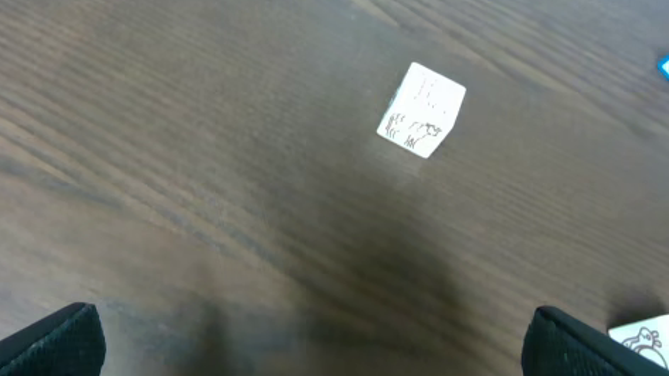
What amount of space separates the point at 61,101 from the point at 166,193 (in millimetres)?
68

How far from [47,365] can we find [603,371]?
90 mm

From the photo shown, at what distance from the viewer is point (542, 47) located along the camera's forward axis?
315mm

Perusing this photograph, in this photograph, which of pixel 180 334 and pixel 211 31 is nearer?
pixel 180 334

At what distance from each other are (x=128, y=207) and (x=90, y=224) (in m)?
0.016

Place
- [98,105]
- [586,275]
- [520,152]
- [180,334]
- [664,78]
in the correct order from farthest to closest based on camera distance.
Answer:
[664,78] > [520,152] > [586,275] > [98,105] > [180,334]

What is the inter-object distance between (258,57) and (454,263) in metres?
0.146

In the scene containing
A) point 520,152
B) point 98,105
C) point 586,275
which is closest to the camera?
point 98,105

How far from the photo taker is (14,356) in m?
0.068

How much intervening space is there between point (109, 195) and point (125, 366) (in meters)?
0.069

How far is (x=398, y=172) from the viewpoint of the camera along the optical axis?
23.5 cm

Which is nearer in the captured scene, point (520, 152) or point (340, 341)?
point (340, 341)

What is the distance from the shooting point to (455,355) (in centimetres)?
19.9

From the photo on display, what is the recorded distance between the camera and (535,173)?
0.849ft

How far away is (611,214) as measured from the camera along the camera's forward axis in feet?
0.852

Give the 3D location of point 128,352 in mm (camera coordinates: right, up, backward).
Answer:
(-75, -60, -165)

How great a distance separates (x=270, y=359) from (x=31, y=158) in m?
0.130

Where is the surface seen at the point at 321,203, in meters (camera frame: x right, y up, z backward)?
(-0.007, -0.007, -0.214)

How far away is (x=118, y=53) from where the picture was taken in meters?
0.223

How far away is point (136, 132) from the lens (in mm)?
206

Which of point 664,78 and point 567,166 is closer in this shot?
point 567,166

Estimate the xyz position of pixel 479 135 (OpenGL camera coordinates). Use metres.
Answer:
(0.081, 0.030, -0.261)

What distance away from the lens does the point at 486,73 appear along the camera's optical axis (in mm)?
288
